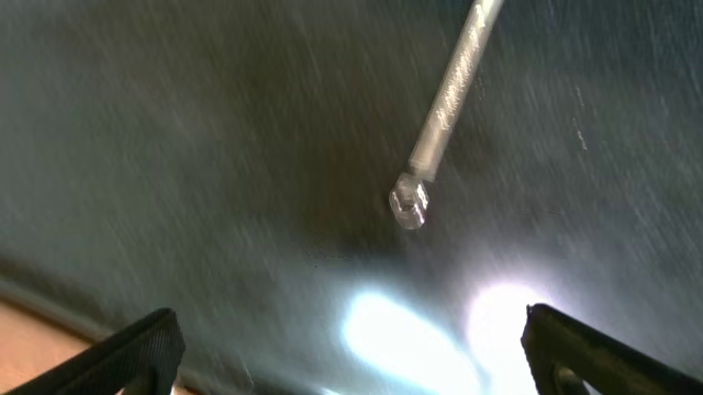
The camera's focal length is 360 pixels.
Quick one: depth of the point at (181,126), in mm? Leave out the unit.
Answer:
258
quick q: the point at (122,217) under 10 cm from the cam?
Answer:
no
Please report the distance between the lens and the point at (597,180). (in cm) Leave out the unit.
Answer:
21.7
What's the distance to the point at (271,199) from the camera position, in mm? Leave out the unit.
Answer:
246
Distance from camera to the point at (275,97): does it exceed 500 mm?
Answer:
no
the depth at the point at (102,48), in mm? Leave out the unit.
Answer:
271
